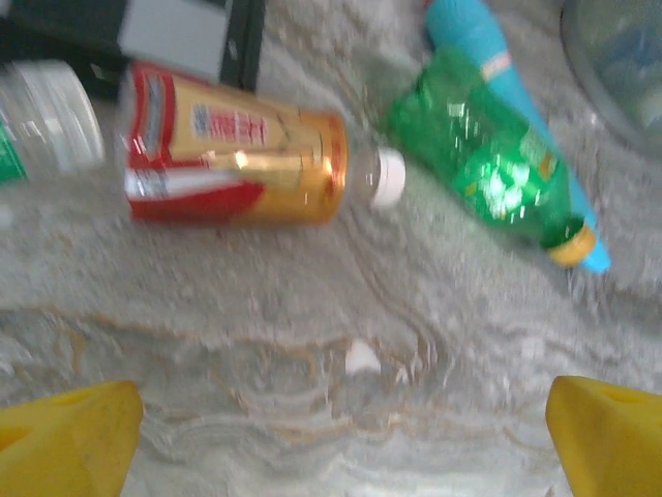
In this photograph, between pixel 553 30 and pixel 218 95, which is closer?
pixel 218 95

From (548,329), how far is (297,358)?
188 mm

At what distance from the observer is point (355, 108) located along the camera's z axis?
0.876 ft

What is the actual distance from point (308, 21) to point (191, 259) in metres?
0.183

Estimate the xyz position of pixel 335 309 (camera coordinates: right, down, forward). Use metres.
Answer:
(0.000, 0.033, 0.221)

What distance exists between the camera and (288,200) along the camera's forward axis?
176mm

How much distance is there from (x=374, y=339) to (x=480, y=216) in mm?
110

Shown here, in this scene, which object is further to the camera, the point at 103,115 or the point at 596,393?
the point at 103,115

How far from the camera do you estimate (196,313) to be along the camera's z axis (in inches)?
7.50

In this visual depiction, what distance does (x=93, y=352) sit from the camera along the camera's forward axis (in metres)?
0.169

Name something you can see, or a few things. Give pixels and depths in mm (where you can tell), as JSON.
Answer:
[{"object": "clear bottle", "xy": [41, 129]}, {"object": "orange-labelled bottle", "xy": [238, 155], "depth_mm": 160}, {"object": "green bottle", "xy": [491, 166], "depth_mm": 236}]

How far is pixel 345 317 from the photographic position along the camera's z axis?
0.222 meters

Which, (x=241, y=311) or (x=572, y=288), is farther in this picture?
(x=572, y=288)

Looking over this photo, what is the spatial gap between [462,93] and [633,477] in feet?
0.695

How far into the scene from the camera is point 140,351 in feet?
0.578

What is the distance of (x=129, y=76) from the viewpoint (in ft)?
0.499

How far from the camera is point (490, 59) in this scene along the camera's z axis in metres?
0.285

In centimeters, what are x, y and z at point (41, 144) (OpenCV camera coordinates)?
(-10.8, -3.8, 14.7)
